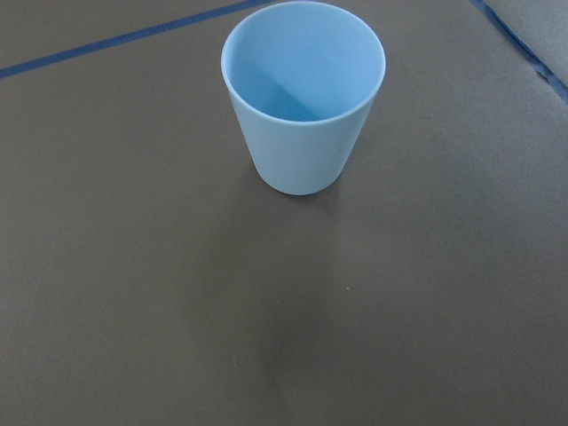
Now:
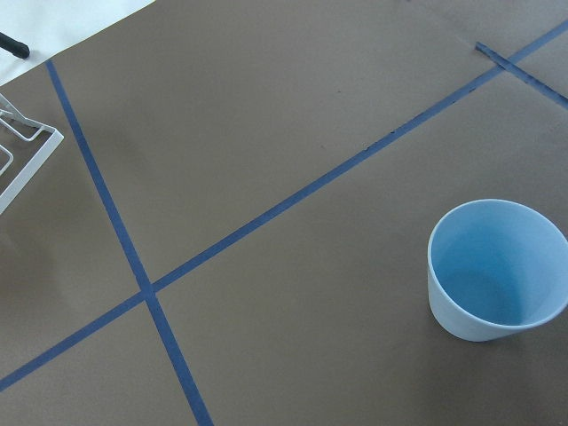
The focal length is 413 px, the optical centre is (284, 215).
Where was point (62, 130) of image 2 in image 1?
out of view
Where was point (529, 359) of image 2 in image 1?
[338, 222]
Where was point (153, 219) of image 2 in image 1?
out of view
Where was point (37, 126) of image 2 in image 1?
out of view
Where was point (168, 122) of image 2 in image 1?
out of view
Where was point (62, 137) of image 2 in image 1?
out of view
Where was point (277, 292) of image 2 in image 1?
[98, 115]
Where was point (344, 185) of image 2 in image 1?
[214, 29]
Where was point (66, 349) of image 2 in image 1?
out of view
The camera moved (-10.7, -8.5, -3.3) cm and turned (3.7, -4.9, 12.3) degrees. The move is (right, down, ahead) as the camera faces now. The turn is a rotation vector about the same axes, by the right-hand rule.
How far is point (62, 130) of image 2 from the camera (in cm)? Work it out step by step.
In image 1: out of view, so can't triangulate
Estimated depth ≈ 47.1 cm
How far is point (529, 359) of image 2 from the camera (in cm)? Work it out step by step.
In image 1: (338, 222)
Lens distortion: small
With the camera's turn undone = (338, 222) rotated by (-3.7, 4.9, -12.3) degrees = (377, 233)
Shift in x = 377 − 529 = -152 px
Pixels from centre = 377 − 284 = 93 px
Depth = (focal length × move right − pixels from centre × move ahead) / shift = (413 × (-10.7) − 93 × (-3.3)) / (-152) = (-4419.1 − (-306.9)) / (-152) = -4112.2 / (-152) = 27.1 cm
